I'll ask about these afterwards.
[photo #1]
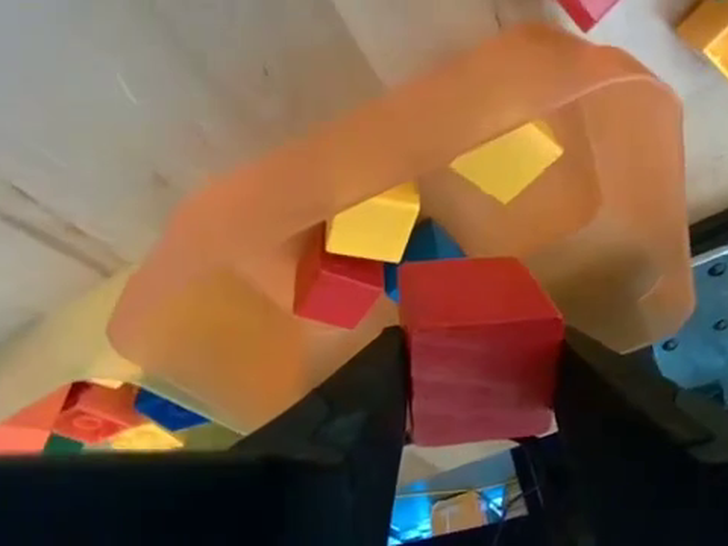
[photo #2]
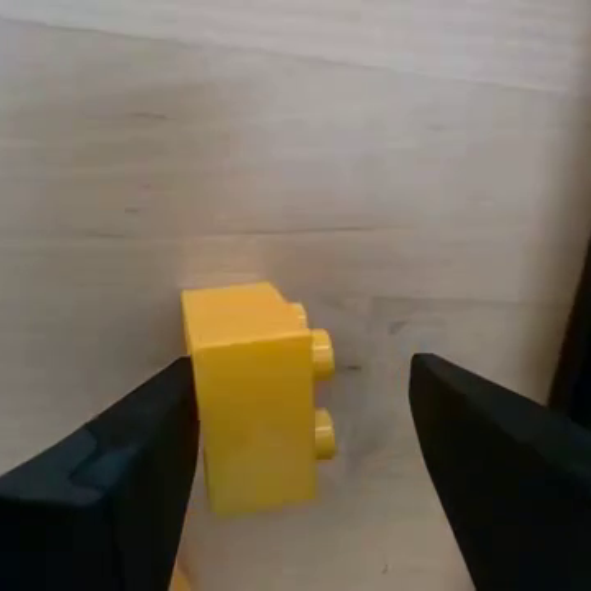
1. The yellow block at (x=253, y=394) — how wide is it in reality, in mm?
20 mm
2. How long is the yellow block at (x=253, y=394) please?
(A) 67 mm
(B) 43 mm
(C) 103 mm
B
